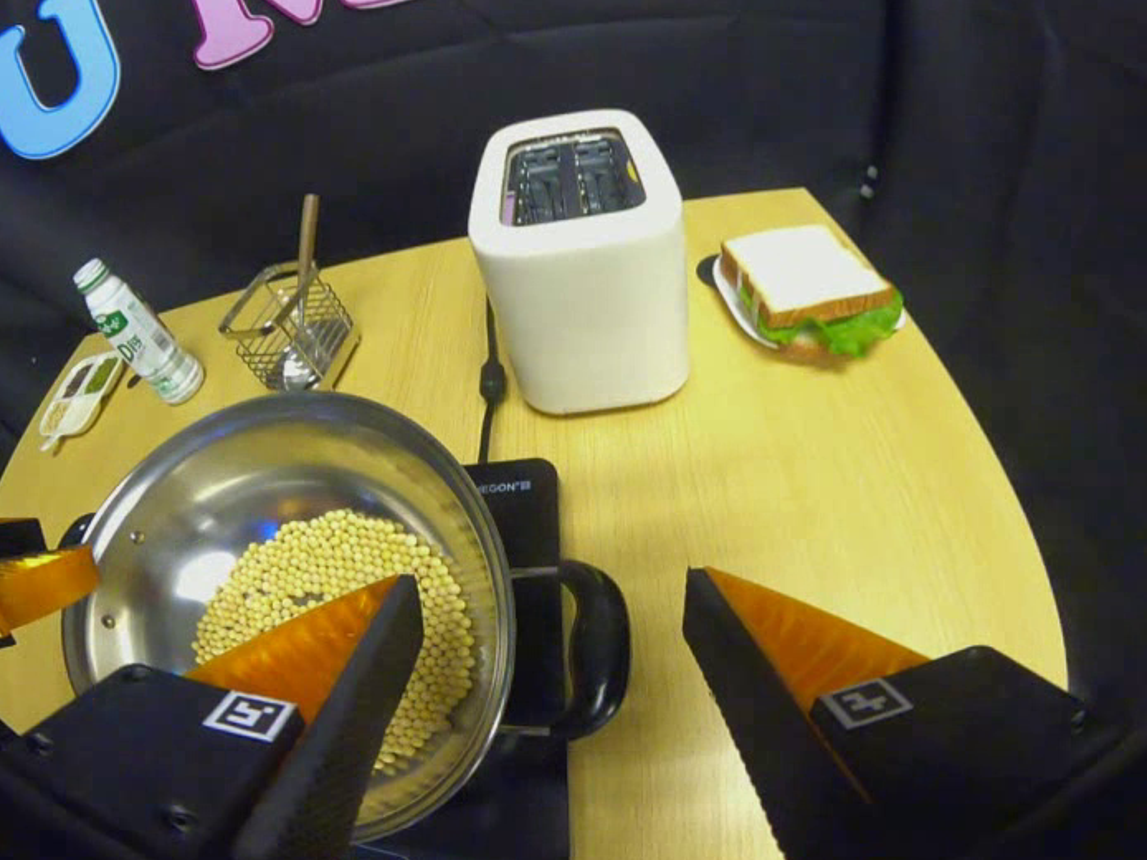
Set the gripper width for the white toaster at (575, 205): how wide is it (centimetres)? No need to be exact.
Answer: 11 cm
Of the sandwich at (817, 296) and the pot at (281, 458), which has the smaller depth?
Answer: the pot
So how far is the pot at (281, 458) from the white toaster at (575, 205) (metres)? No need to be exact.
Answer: 0.23 m
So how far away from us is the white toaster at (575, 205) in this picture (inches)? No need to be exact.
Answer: 12 in
